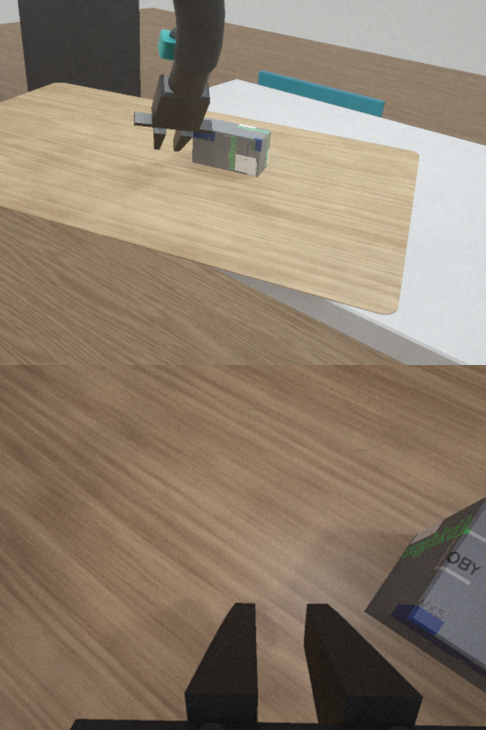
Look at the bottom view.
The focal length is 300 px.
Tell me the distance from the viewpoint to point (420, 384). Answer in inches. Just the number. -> 5.4
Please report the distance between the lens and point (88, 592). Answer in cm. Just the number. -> 14.7
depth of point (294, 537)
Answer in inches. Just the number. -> 5.3
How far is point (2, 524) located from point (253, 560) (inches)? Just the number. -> 5.5
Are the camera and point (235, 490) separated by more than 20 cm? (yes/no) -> No.
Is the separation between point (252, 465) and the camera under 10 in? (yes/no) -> Yes.
